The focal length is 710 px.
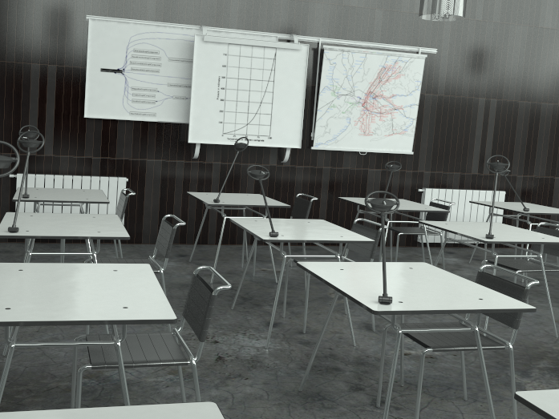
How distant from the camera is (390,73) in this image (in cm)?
770

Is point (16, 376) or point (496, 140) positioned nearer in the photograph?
point (16, 376)

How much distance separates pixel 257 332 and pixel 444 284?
1678 mm

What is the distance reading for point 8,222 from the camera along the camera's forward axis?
4094mm

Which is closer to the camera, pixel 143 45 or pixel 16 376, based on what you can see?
pixel 16 376

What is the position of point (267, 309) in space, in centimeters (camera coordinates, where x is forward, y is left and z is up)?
(507, 9, -71)

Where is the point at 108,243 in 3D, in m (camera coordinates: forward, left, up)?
(7.21, 1.74, -0.34)

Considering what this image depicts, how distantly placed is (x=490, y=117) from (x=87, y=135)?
4.57m

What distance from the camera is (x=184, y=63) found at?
7136mm

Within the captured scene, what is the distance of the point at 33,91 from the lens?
6777mm

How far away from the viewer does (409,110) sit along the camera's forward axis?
7.86m

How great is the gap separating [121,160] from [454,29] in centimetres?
399

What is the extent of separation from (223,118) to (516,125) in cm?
358

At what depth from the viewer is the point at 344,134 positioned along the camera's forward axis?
7.70 m

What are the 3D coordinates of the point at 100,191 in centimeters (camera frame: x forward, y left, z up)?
(602, 153, 15)

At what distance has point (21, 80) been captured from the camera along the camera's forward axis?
673 cm

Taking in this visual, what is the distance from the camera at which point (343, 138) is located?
304 inches

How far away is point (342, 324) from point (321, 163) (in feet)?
10.5

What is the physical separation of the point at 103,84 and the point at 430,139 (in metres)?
3.66

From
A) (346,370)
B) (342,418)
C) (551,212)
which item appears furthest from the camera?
(551,212)

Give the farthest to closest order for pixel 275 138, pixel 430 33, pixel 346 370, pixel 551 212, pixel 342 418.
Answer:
1. pixel 430 33
2. pixel 275 138
3. pixel 551 212
4. pixel 346 370
5. pixel 342 418

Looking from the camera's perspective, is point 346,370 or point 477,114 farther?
point 477,114

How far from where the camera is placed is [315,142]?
7.63 metres
